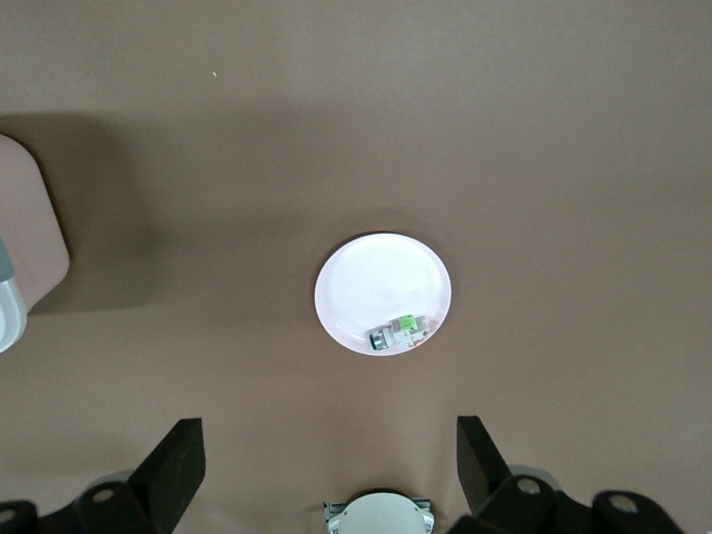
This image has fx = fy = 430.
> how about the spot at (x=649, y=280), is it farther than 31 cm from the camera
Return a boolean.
true
